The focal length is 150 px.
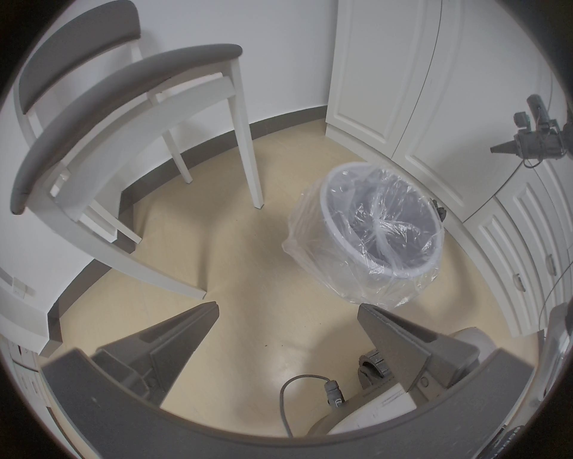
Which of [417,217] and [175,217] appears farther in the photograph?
[175,217]

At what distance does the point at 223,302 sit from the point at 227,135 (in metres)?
0.73

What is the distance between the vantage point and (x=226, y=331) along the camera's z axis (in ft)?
1.09

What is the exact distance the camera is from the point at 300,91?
684 millimetres

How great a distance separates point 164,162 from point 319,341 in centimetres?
88.1

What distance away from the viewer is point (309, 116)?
0.86 m

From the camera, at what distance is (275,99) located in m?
0.65

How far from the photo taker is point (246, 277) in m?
0.41

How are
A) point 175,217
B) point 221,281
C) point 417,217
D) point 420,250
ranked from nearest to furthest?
point 420,250
point 417,217
point 221,281
point 175,217

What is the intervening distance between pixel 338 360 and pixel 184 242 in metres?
0.57

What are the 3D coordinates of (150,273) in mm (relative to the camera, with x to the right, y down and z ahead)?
(-232, 75, 205)

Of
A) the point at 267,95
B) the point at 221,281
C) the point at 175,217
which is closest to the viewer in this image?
the point at 221,281

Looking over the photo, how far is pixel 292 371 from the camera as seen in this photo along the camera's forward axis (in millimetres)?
286

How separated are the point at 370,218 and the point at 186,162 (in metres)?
0.79

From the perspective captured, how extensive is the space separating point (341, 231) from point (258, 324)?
308mm

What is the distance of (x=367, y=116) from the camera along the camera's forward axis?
0.52 m

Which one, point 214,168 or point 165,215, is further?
point 214,168

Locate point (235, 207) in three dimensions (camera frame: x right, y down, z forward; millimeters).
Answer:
(-178, -79, 527)

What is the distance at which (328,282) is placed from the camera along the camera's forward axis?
221 mm

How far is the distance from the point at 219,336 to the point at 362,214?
0.45m

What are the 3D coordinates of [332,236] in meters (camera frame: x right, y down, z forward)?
(0.061, 0.008, 0.200)

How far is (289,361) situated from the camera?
0.30 m

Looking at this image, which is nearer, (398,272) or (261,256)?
(398,272)
